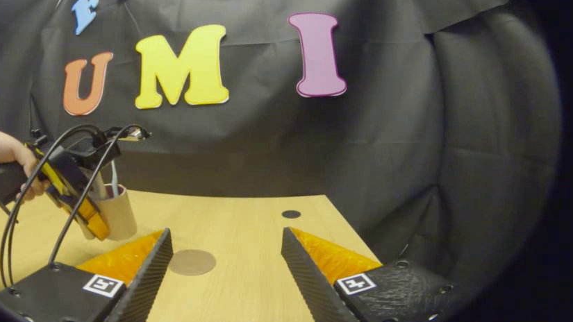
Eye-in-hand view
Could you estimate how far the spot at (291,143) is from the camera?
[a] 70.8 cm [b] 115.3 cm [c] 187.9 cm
[a]
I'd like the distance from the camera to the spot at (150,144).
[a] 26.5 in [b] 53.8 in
[a]
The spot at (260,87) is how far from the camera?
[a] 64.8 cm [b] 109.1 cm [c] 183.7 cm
[a]
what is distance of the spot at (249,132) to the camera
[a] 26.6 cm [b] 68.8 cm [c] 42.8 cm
[b]
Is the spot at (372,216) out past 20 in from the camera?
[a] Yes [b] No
[a]
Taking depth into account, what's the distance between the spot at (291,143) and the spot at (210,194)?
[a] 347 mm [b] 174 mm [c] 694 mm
[a]
